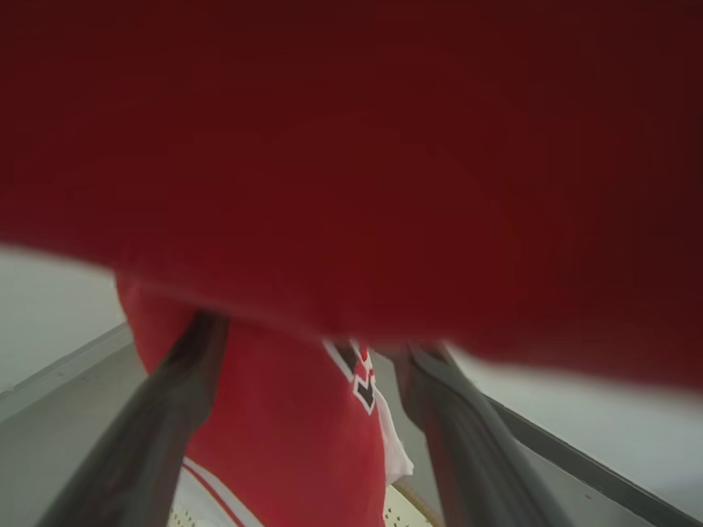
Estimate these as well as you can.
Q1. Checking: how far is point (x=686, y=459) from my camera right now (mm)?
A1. about 469 millimetres

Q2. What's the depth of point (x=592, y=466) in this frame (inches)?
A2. about 21.9 inches

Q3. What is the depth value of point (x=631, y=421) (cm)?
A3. about 50.2 centimetres

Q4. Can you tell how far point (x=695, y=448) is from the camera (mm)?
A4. about 458 millimetres

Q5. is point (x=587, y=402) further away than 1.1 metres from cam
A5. no

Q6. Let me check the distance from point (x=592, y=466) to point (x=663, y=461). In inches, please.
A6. about 3.7 inches

